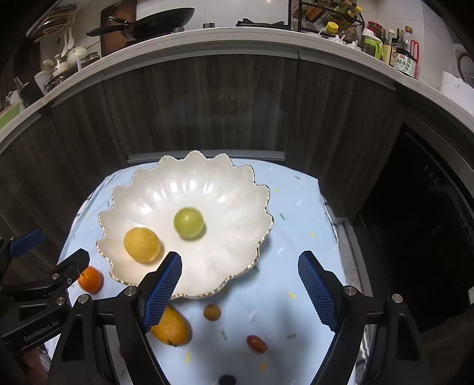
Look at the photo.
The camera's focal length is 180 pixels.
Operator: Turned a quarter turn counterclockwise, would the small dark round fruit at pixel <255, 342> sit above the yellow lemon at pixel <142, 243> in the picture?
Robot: yes
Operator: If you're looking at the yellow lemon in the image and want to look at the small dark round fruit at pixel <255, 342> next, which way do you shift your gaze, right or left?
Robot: right
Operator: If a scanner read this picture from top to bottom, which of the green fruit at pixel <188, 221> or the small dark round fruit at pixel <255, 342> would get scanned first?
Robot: the green fruit
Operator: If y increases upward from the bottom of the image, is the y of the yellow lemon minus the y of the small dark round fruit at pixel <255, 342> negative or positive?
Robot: positive
